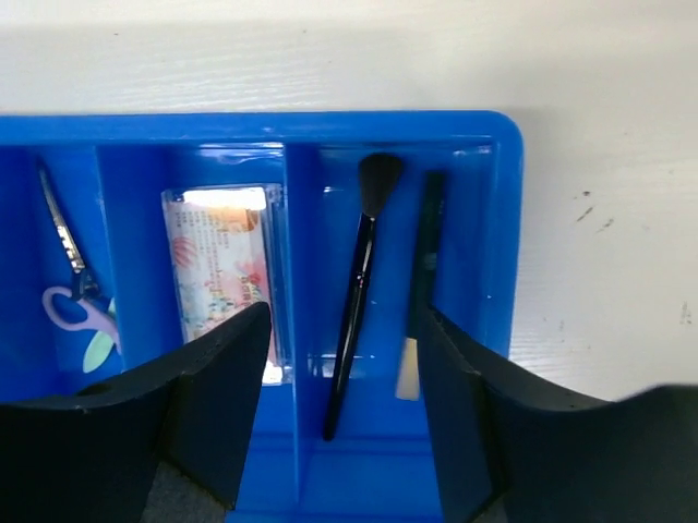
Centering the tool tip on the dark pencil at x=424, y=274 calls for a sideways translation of 4.2 centimeters right.
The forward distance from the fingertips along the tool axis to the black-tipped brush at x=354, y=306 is 5.5 centimeters.
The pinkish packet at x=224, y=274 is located 11.0 centimeters from the end effector's fingertips.
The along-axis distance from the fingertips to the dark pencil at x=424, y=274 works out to 6.6 centimeters.
